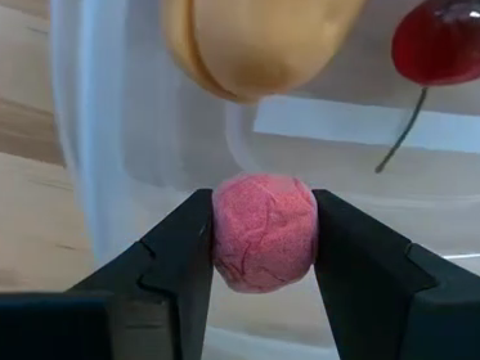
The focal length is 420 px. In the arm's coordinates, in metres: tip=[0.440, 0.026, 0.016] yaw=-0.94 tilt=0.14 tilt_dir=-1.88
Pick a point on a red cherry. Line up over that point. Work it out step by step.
Red cherry: at (449, 36)
Where the gripper would land: (269, 211)
Offset right in the image: about 0.040 m
Offset up in the image: about 0.045 m
Image right, in the arm's axes = (cos(yaw), sin(yaw)) = (cos(-0.94), sin(-0.94)) = (0.590, -0.808)
Image up, in the arm's axes = (-sin(yaw), cos(yaw)) = (0.808, 0.590)
Move = offset right * image right + offset up * image up = 0.040 * (0.590, -0.808) + 0.045 * (0.808, 0.590) = (0.060, -0.006) m
Target = tip + move = (0.440, 0.026) + (0.060, -0.006) = (0.500, 0.020) m
Length of the move = sqrt(0.060^2 + (-0.006)^2) = 0.060 m
Lined up to begin with (within 0.02 m)? 0.060 >= 0.02, so no
